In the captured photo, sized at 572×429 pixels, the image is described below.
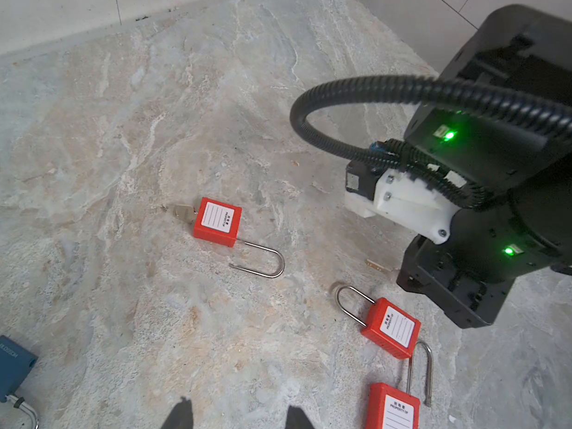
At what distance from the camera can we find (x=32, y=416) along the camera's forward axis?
0.21 m

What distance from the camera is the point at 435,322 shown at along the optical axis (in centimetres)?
36.7

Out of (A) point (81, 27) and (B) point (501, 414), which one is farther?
(A) point (81, 27)

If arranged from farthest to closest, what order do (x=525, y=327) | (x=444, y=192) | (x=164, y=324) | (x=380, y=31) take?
(x=380, y=31)
(x=525, y=327)
(x=164, y=324)
(x=444, y=192)

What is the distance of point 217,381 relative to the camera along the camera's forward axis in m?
0.27

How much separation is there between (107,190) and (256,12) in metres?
0.39

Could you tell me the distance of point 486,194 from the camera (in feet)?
0.75

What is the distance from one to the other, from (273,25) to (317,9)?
4.02 inches

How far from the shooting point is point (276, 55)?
0.51 meters

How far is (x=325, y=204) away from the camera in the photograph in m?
0.40

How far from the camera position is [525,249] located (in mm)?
215

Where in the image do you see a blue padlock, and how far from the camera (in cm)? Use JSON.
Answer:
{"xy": [2, 367], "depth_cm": 21.0}

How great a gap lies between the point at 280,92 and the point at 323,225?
20.4 cm

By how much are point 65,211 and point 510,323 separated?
51.1cm

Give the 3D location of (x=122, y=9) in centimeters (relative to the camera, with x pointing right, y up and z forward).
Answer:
(-25.3, 29.2, 46.2)

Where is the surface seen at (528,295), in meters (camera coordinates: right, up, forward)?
(0.286, -0.094, 0.422)

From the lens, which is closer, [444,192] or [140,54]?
[444,192]

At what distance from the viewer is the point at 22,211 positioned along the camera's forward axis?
28.3 centimetres
